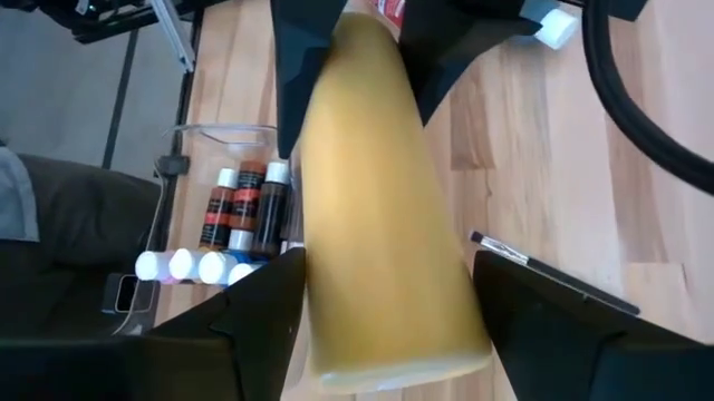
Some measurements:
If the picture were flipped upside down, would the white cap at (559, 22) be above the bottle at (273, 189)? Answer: no
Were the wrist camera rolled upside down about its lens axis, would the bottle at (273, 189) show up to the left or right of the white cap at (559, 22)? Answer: right
